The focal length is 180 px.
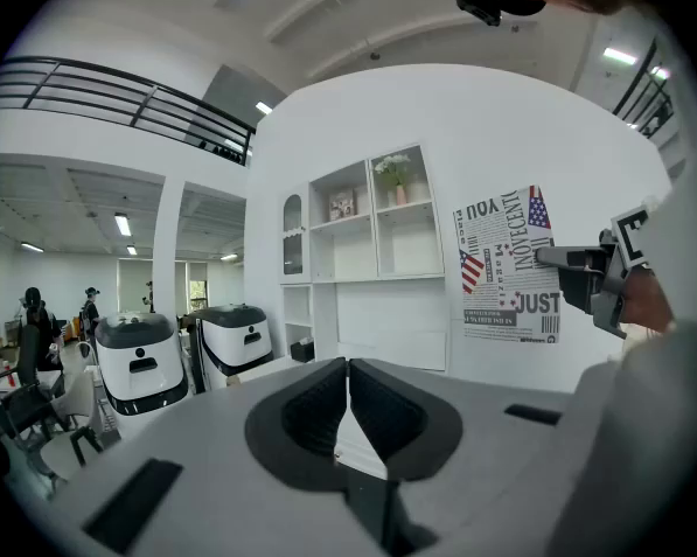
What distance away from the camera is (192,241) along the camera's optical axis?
3.572 meters

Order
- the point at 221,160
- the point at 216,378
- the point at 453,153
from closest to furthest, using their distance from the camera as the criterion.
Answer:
the point at 453,153 < the point at 216,378 < the point at 221,160

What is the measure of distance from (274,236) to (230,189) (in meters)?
0.966

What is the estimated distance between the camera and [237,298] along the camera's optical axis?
602.3 cm

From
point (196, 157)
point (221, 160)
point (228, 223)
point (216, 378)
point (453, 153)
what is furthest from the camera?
point (228, 223)

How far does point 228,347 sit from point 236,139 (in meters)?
2.712

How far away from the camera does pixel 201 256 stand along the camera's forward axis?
4680mm

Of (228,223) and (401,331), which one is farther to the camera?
(228,223)

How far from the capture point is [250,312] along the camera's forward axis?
4.231ft

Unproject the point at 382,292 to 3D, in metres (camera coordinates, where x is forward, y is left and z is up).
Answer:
(1.037, -0.202, -0.084)

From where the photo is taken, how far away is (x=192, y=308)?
5.222 meters

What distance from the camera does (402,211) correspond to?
786mm

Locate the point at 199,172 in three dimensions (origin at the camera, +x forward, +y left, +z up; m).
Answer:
(1.346, 1.589, 1.135)

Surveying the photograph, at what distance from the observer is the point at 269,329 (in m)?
1.624

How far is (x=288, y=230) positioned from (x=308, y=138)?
3.295ft

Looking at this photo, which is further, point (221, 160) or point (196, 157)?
point (221, 160)

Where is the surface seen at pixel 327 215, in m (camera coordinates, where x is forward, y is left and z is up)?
(1.151, 0.142, 0.431)

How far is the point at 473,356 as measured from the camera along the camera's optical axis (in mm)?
743

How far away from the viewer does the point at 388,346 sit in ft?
3.281

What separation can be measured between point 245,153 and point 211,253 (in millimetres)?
4320

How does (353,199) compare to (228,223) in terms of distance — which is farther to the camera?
(228,223)

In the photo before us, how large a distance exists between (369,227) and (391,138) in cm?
64.5

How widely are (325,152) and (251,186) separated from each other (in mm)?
1173
